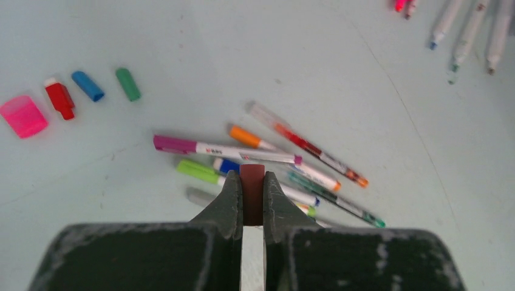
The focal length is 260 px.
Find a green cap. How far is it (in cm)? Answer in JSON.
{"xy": [190, 168], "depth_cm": 24.5}
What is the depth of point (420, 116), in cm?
28.8
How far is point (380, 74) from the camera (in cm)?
28.7
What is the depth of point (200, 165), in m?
0.246
